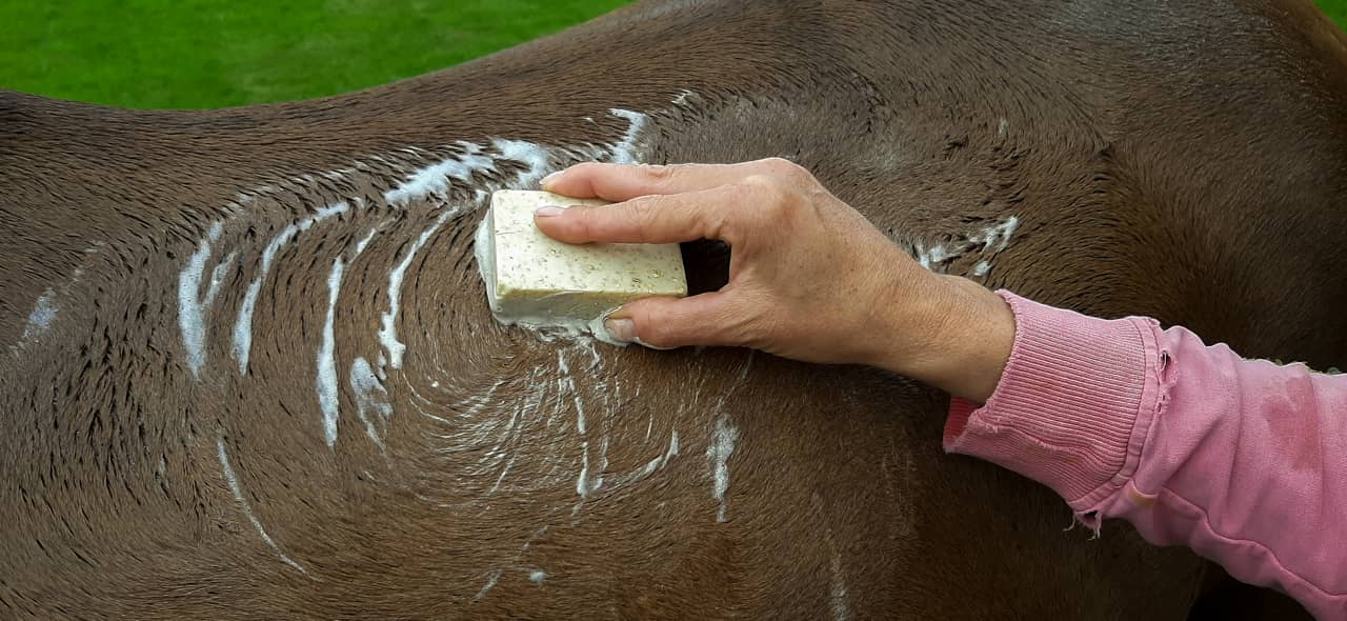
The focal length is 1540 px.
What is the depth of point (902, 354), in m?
0.65
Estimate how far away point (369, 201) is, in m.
0.69
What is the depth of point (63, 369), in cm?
63.6
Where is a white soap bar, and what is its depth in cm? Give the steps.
Location: (564, 268)
Endpoints: (476, 249), (686, 289)
Apparent span = sqrt((686 - 476)^2 + (289 - 249)^2) = 214 px
Real span ≈ 9.0 cm
Depth = focal length * real span / apparent span = 1540 * 9.0 / 214 = 64.8 cm
